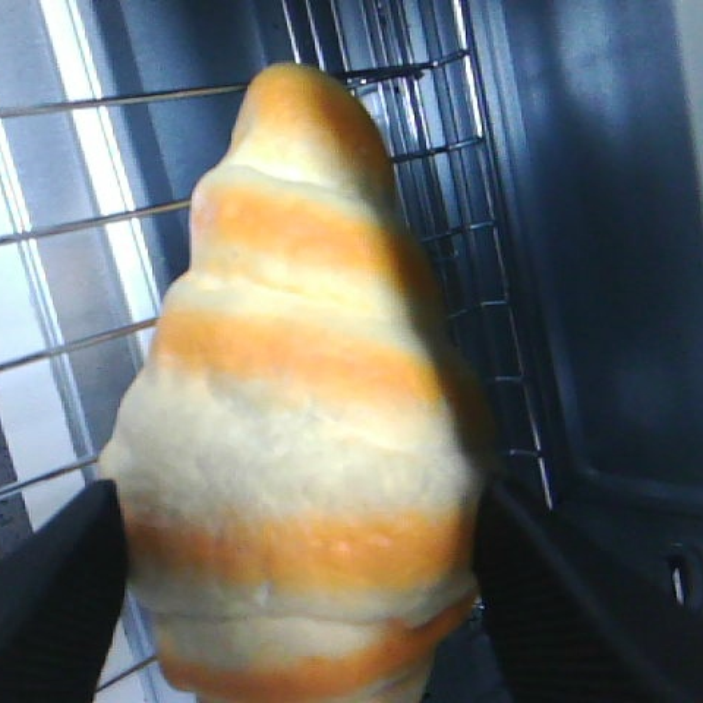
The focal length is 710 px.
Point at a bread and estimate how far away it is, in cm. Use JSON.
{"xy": [299, 450], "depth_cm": 10.6}
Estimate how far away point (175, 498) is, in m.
0.110
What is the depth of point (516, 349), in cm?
29.5
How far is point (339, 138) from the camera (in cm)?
13.5
